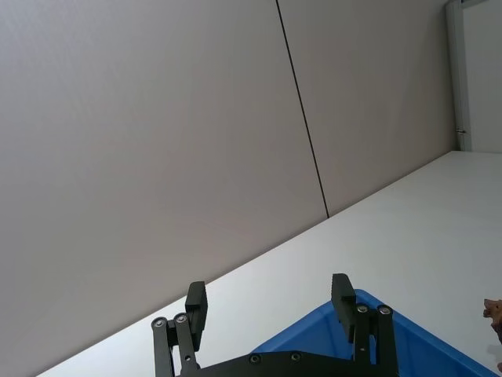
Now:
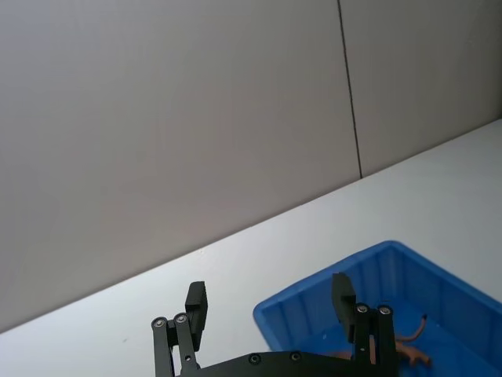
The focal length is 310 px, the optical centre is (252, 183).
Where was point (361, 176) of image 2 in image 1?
[327, 215]
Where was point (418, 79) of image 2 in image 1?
[370, 121]
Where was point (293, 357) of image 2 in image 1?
on the gripper
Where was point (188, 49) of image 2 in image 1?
[144, 107]
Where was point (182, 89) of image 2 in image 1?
[139, 147]
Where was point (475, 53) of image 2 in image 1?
[418, 94]
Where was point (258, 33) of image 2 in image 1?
[213, 88]
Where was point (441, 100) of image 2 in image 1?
[394, 138]
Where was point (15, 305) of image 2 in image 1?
out of view
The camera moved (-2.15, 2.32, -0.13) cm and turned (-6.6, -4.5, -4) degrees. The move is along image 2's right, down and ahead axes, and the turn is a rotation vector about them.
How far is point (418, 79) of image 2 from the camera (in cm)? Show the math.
Same point in image 1: (370, 121)
Lens distortion: small
Without the rotation = (370, 121) rotated by (6.6, 4.5, 4) degrees = (408, 90)
Shift in y = 90 - 79 = 11 px
Pixels from centre = 90 - 183 = -93 px
Depth = (focal length * move down - pixels from centre * move ahead) / shift = (310 * 2.32 - (-93) * (-0.13)) / 11 = (719.2 - 12.09) / 11 = 707.11 / 11 = 64.3 cm
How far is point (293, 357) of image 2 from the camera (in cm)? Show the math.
Same point in image 1: it moves with the camera, so can't triangulate
Depth by eye: about 12.1 cm
